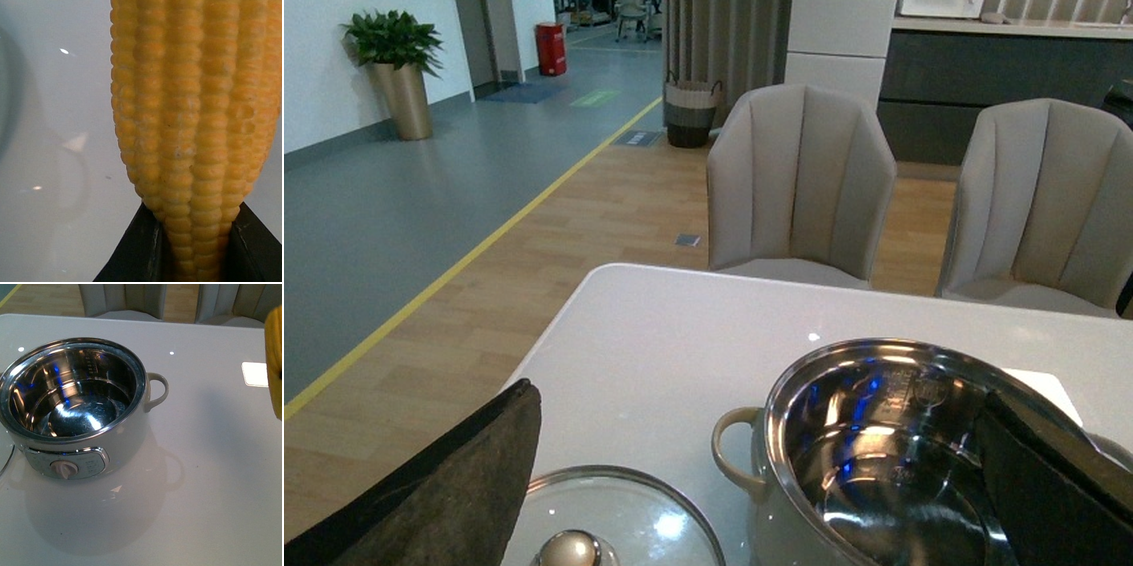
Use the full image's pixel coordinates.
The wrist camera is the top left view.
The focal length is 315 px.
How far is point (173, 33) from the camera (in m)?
0.066
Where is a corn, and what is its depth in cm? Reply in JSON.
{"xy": [201, 89], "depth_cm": 6.7}
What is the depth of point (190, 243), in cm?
7.5
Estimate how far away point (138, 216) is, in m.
0.076
